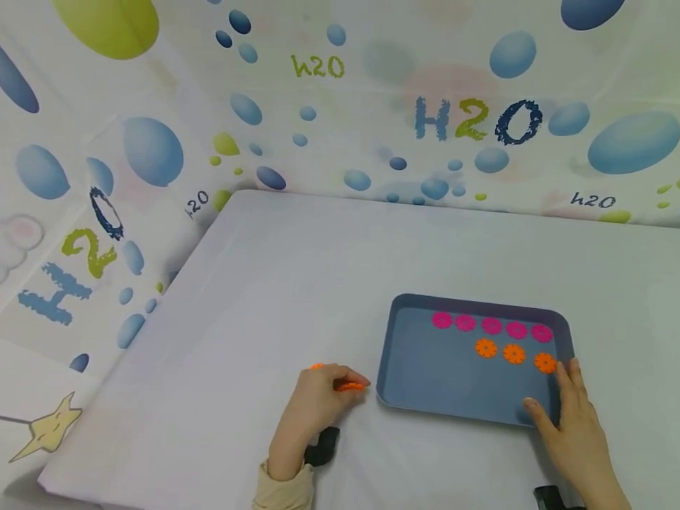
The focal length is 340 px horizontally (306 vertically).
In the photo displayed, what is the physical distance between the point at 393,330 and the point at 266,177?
46.0cm

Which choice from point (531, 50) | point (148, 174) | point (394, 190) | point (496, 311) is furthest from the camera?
point (394, 190)

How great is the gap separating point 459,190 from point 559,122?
0.22 meters

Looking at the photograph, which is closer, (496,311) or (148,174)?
(496,311)

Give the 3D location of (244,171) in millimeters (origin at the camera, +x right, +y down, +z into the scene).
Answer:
(-205, -205, 786)

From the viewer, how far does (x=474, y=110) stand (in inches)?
19.91

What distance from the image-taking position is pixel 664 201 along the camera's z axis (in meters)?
0.55

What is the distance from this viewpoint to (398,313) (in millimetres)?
554

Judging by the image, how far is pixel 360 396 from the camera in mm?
456

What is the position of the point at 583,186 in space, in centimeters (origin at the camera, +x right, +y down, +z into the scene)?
(46.1, -14.4, 58.1)

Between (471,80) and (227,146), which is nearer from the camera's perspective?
(471,80)

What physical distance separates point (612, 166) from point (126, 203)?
0.80 meters

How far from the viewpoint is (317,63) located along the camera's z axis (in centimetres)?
51.2

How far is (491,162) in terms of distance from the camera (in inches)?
22.86

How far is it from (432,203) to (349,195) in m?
0.18

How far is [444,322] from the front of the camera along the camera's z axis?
1.742 ft

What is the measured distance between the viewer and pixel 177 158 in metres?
0.67

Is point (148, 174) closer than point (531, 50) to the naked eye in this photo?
No

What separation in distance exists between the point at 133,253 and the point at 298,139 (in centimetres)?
33.9

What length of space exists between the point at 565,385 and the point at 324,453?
313 millimetres

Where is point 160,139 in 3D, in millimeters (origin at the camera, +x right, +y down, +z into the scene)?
(-297, -217, 626)

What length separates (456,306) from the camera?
53.2 centimetres

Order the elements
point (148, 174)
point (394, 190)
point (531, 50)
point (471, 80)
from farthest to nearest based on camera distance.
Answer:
point (394, 190)
point (148, 174)
point (471, 80)
point (531, 50)
